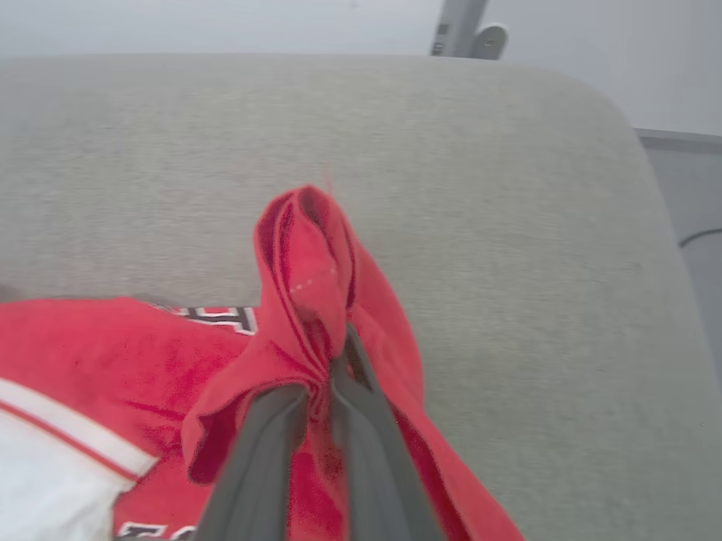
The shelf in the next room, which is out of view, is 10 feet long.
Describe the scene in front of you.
A gripper with dark grey fingers is pinching a bunched-up piece of red fabric with white and black details. The fabric is lying on a plain grey table. Behind the table there is a pale surface with a metallic post at the top edge.
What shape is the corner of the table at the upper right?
Rounded.
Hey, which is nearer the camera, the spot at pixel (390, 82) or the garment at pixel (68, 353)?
The garment at pixel (68, 353)
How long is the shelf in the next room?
The shelf in the next room is 10 feet long.
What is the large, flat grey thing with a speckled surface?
It is a tabletop.
